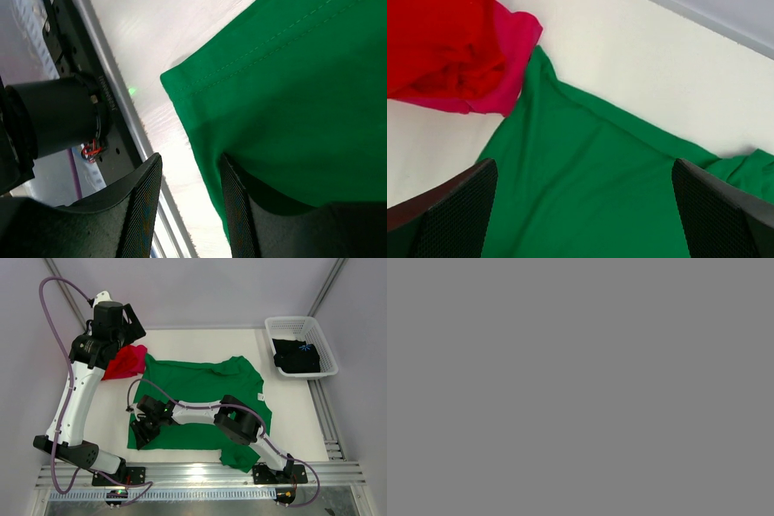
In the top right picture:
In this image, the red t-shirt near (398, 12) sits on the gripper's left.
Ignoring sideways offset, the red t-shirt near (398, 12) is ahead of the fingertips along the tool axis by 0.265 metres.
